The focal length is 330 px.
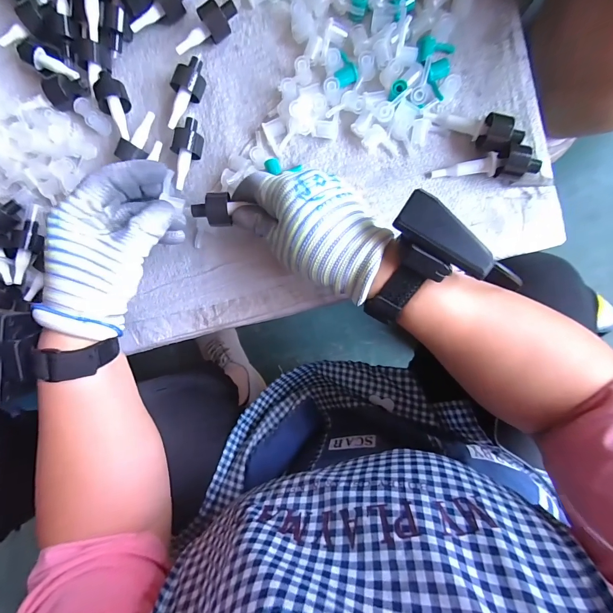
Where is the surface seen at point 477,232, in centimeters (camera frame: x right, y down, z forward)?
(17.1, -7.4, 32.6)

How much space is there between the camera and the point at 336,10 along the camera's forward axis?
1.048 feet

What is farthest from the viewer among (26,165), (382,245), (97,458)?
(26,165)

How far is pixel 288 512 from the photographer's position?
0.227m

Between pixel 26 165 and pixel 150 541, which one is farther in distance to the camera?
pixel 26 165

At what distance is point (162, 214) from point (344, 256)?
0.518ft

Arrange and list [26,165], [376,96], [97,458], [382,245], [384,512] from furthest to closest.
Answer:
[26,165], [376,96], [97,458], [382,245], [384,512]

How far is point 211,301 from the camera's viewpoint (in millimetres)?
358

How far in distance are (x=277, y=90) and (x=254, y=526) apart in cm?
38.2

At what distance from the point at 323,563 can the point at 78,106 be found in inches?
18.21

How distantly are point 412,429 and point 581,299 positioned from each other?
211 millimetres

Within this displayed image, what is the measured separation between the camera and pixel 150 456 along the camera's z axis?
30.6 cm

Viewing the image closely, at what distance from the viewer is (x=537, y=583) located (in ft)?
0.531

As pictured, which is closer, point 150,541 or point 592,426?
point 592,426

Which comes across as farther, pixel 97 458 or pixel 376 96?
pixel 376 96

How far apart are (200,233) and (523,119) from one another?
1.115ft

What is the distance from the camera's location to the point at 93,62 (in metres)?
0.331

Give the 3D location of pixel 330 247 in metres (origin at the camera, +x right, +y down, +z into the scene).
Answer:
(0.018, -0.044, 0.242)

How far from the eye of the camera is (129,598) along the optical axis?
23.1 centimetres

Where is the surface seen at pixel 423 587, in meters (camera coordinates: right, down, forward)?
(0.060, 0.144, 0.167)

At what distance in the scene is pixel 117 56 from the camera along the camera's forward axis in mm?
343

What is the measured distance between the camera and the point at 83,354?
0.254 meters
